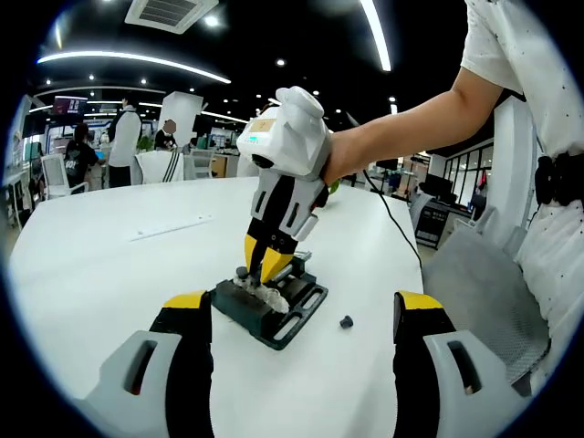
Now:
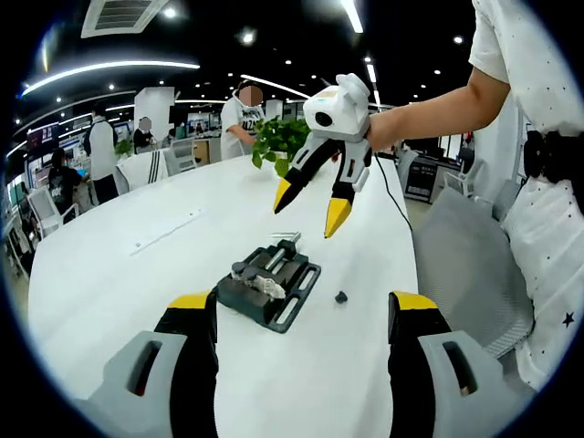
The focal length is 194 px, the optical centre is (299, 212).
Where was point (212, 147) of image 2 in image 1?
[229, 164]
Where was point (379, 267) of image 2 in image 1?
[387, 297]
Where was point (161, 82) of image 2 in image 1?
[192, 89]
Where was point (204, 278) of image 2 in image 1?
[204, 279]
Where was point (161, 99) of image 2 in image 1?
[188, 107]
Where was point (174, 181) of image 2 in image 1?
[189, 184]
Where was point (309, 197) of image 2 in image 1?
[325, 221]
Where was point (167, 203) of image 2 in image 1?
[178, 202]
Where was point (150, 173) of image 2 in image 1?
[166, 172]
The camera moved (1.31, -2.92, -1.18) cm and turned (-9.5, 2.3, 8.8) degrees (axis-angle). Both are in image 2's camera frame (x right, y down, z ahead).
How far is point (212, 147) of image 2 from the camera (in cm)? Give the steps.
In image 1: (229, 164)
Lens distortion: too large to triangulate
Estimated depth ≈ 420.6 cm
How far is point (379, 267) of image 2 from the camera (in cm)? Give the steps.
In image 1: (387, 297)
Lens distortion: too large to triangulate
Estimated depth ≈ 35.0 cm
